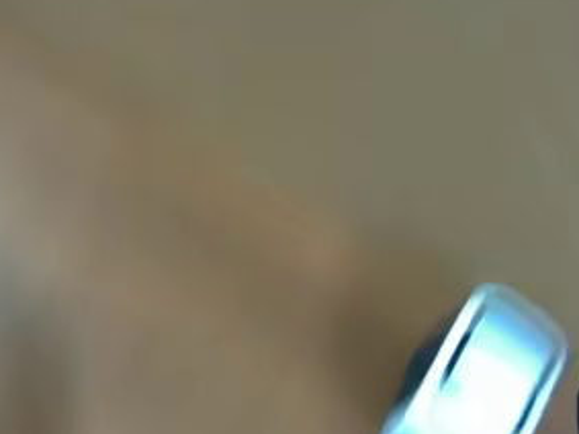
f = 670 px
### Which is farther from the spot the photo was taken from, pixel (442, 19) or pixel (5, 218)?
I'd go with pixel (5, 218).

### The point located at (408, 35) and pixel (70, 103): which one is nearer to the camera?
I'd say the point located at (408, 35).

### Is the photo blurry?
Yes, the photo is very blurry.

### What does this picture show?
It is a very blurry view of a plain brownish surface, with a shiny, pale blue-white object with rounded corners at the lower right.

